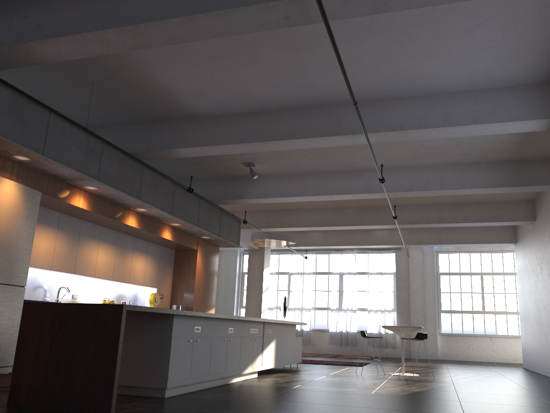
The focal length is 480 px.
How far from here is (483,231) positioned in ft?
46.3

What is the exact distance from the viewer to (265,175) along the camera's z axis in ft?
33.1

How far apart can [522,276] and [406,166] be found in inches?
241

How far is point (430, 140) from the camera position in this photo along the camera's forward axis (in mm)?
8007

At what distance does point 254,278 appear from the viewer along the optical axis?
51.4 ft

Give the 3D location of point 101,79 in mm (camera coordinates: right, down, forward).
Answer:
(-2599, -1845, 6386)

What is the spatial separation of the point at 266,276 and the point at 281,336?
6.75 m

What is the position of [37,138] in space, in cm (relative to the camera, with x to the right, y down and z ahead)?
(-307, -93, 567)

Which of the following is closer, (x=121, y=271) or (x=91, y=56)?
(x=91, y=56)

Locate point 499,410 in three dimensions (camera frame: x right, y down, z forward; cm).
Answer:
(226, 214, 526)

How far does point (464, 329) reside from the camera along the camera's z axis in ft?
53.9

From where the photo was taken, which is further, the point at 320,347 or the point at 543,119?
the point at 320,347

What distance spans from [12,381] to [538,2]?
6.23 meters

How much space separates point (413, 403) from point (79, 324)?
3.80m

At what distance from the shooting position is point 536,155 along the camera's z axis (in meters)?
8.47

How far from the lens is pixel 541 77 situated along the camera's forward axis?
19.6ft

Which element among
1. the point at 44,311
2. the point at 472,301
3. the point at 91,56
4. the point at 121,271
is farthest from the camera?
the point at 472,301

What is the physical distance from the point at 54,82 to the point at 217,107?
7.30ft

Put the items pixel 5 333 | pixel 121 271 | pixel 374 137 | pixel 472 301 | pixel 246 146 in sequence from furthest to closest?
1. pixel 472 301
2. pixel 121 271
3. pixel 246 146
4. pixel 374 137
5. pixel 5 333

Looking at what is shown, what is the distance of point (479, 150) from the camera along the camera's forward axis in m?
8.34

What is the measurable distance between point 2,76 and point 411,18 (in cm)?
535

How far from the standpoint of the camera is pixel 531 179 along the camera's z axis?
863 centimetres

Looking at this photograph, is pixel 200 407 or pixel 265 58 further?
pixel 265 58
